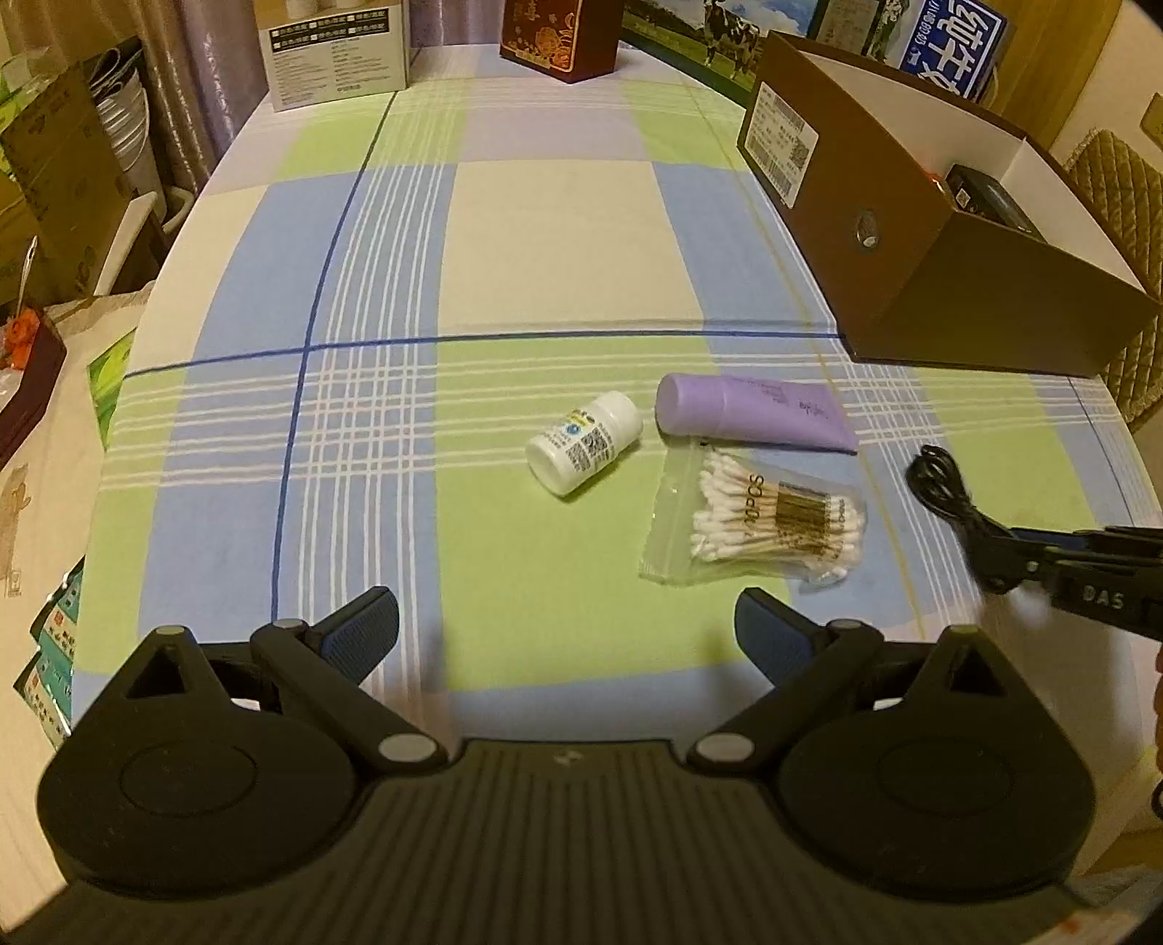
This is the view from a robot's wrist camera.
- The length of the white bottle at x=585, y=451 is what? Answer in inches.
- Estimated 2.1 in.
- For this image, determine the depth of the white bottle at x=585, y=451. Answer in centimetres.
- That's 22.0 cm.
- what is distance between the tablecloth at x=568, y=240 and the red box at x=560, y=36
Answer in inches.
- Roughly 10.8 in.
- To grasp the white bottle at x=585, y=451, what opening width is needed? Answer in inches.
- 1.1 in wide.
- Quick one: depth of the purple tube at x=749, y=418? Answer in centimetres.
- Depth: 24.3 cm.
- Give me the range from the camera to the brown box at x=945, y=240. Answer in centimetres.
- The camera is 20.3 cm from the brown box at x=945, y=240.
